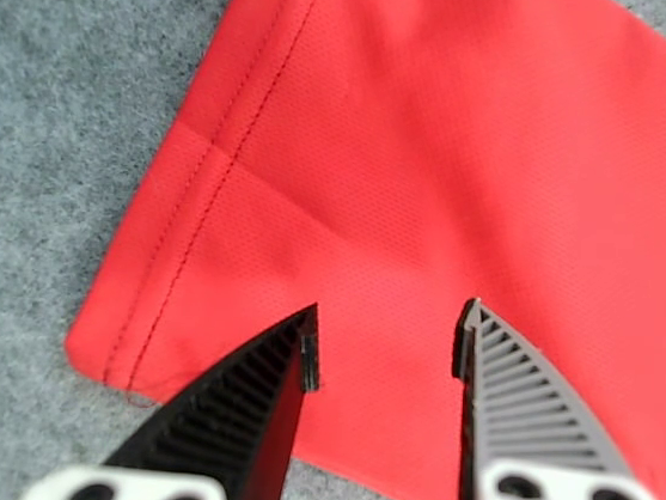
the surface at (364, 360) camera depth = 6 inches
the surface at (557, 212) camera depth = 6 inches
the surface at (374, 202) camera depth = 6 inches
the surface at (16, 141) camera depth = 6 inches
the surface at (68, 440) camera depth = 6 inches
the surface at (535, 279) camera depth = 6 inches
